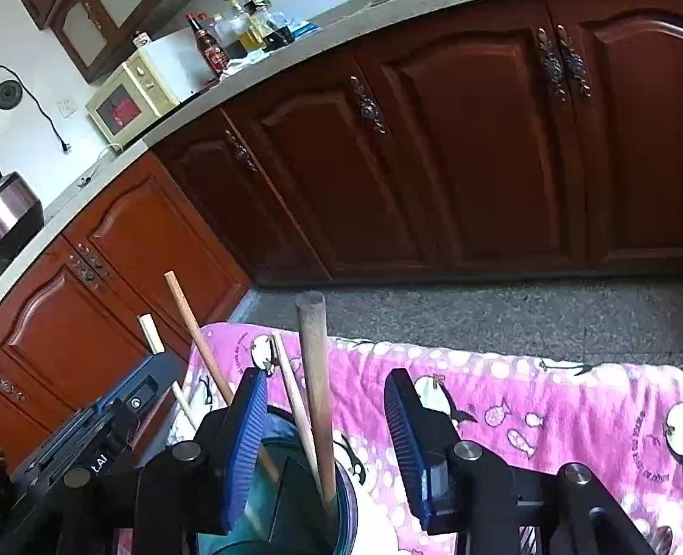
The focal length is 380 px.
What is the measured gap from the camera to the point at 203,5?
1.16 m

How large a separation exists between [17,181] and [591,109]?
149.2 cm

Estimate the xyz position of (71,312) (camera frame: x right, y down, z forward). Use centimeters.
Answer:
(-78.4, 9.9, 88.7)

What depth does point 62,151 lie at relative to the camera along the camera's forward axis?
1244mm

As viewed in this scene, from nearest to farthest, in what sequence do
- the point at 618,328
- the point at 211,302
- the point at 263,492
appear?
the point at 263,492 → the point at 618,328 → the point at 211,302

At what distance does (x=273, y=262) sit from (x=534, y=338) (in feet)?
2.96

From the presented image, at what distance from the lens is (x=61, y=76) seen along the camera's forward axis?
1184 millimetres

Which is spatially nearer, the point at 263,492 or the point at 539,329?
the point at 263,492

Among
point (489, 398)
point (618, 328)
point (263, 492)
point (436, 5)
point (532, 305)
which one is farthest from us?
point (532, 305)

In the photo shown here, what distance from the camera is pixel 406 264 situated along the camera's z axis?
1093mm

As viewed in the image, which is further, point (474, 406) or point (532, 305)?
point (532, 305)

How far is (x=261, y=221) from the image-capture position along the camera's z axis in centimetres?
119.1

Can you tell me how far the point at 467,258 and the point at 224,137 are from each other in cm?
74.8

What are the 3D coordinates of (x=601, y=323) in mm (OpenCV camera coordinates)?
(668, 113, 792)

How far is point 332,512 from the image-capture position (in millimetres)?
167

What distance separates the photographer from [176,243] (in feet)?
3.94

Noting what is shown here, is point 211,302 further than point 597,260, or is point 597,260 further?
point 211,302

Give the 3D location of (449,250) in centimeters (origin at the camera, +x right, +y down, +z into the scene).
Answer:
(29.3, -7.4, 99.0)

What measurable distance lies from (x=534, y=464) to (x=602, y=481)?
2.11 inches

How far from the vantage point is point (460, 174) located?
0.80 m

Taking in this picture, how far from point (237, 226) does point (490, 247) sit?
2.697 ft

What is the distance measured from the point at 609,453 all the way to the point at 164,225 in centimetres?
128.2

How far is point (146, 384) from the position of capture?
181 mm
